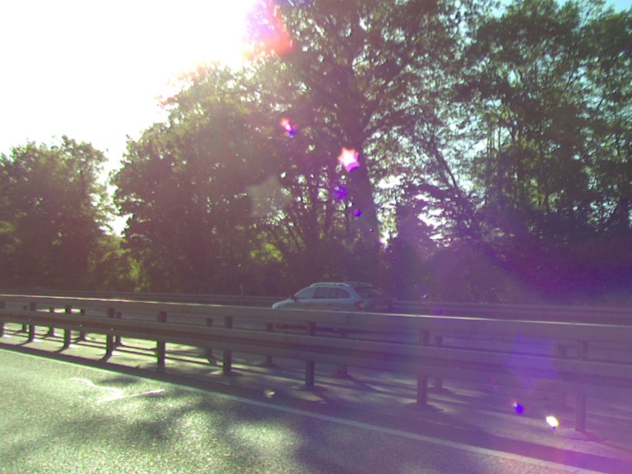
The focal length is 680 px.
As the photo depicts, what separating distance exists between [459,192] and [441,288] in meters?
4.23

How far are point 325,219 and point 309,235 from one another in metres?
5.46

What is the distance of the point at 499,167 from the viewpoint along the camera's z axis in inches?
1290

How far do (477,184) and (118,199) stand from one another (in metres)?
31.4

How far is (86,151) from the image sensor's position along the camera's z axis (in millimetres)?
55613

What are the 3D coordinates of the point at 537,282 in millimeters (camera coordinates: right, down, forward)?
(8170, 1596, 24039)

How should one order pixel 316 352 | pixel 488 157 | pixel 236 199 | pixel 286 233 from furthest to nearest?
pixel 286 233 → pixel 236 199 → pixel 488 157 → pixel 316 352

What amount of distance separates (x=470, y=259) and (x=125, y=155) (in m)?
29.3

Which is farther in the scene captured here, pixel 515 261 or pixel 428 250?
pixel 428 250

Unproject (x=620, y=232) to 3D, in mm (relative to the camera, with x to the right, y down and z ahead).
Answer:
(10612, -163, 22549)

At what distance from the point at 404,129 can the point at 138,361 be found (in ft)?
68.0

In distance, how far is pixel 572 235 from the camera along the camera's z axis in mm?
23591

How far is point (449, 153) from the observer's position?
1283 inches

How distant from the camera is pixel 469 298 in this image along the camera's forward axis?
2713 centimetres

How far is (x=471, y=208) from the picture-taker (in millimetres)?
28511

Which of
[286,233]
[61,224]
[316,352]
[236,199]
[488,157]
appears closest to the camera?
[316,352]

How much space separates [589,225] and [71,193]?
4080 cm

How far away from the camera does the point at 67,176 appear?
55.2m

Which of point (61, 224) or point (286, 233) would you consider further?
point (61, 224)

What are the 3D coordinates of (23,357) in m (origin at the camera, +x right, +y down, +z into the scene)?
(-5.14, 2.10, 12.73)

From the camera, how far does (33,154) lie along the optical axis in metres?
62.2

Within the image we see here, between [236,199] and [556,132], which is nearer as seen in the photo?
[556,132]

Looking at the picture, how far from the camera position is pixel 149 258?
4953cm
